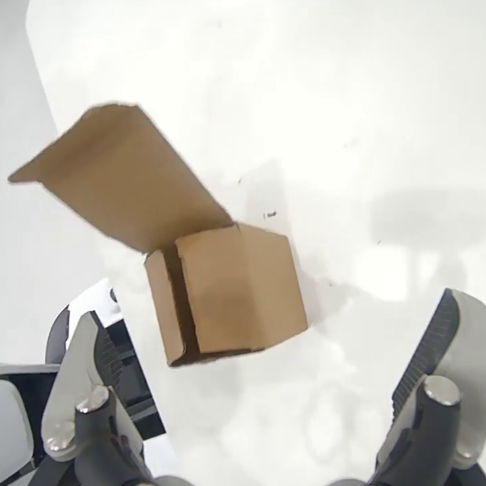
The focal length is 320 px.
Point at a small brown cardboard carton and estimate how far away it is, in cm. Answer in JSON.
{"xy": [221, 278], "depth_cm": 19.0}
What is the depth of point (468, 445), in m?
0.071
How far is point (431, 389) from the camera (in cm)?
7.5
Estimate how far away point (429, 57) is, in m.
0.208
